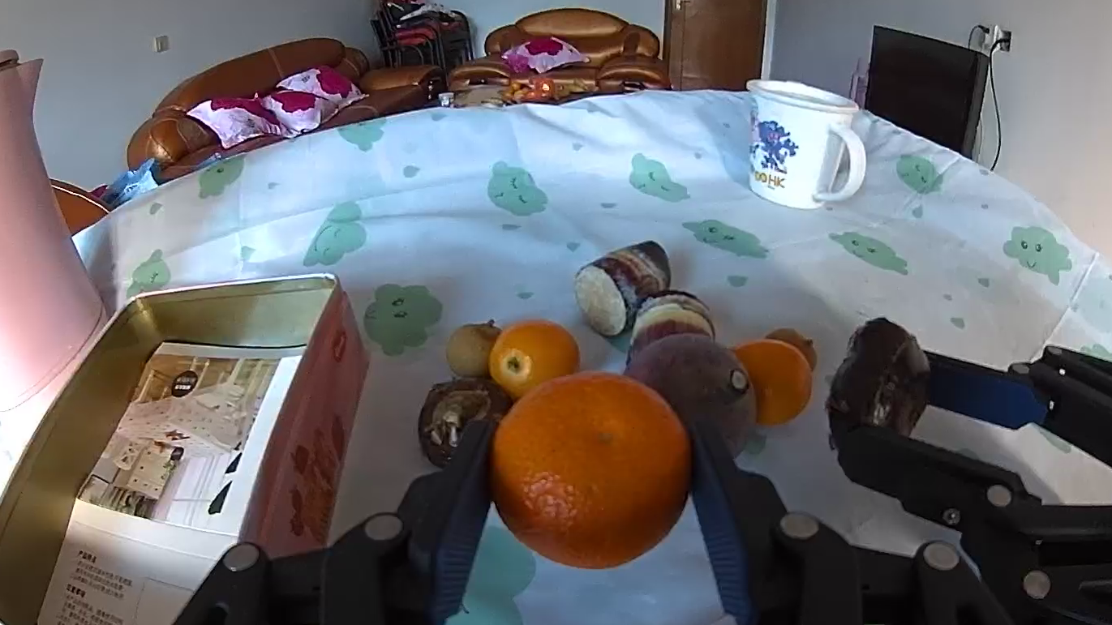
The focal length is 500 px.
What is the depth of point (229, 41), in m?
2.10
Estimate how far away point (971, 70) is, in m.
1.00
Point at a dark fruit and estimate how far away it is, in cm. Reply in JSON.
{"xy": [701, 379], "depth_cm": 15.7}
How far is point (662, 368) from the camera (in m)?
0.16
